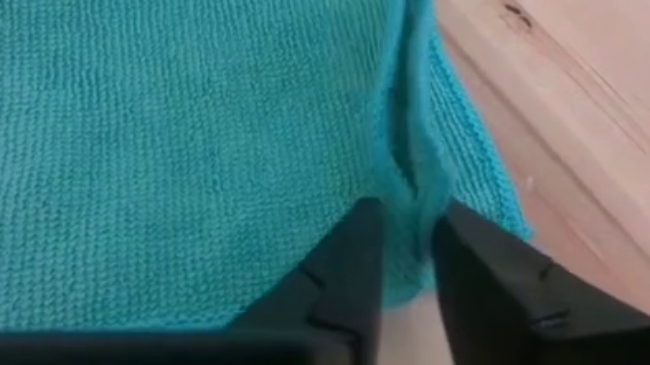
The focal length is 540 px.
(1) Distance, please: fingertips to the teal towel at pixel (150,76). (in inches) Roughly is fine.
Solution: The gap between the jaw tips and the teal towel at pixel (150,76) is about 3 in.
